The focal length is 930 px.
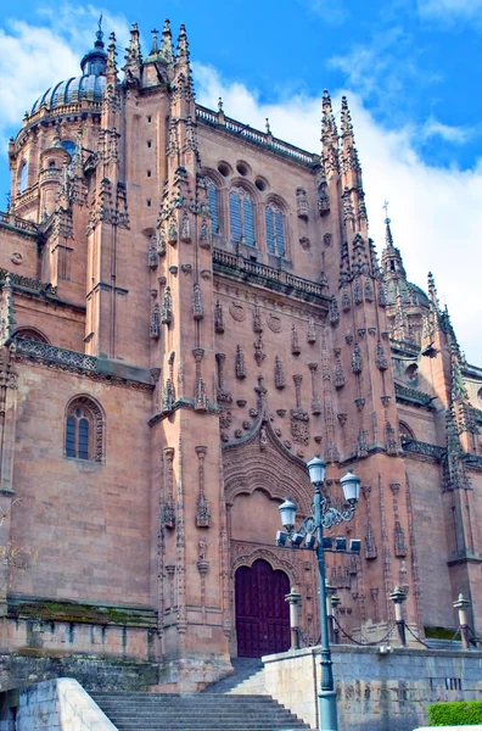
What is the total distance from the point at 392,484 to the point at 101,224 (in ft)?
52.0

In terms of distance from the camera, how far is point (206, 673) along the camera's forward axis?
30422mm

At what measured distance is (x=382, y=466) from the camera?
38688 mm

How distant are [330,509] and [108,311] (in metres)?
16.8

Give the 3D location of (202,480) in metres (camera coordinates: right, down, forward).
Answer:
(-1.36, 4.09, 33.16)

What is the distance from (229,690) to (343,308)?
18962mm

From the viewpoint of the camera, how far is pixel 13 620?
28219mm

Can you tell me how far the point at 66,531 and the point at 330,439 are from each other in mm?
13465

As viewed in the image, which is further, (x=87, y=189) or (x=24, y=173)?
(x=24, y=173)

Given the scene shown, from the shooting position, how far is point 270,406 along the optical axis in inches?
1529

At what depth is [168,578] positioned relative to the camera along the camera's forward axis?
3181 centimetres

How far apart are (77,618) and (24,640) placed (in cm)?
206

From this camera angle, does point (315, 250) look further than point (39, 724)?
Yes

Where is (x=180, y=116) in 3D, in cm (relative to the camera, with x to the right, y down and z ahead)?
(-255, -1052, 3944)

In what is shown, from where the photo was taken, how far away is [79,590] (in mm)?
30891

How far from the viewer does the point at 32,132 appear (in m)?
64.7

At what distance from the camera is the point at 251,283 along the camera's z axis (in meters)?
40.4

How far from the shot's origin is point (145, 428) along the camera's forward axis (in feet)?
115

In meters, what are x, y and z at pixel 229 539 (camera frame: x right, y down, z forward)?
(-0.44, 6.57, 35.34)

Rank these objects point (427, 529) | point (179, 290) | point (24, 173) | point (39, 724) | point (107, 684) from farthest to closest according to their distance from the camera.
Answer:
point (24, 173) → point (427, 529) → point (179, 290) → point (107, 684) → point (39, 724)

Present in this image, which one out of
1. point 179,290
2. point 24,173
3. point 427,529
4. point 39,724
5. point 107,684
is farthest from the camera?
point 24,173

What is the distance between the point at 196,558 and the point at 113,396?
6.91 meters
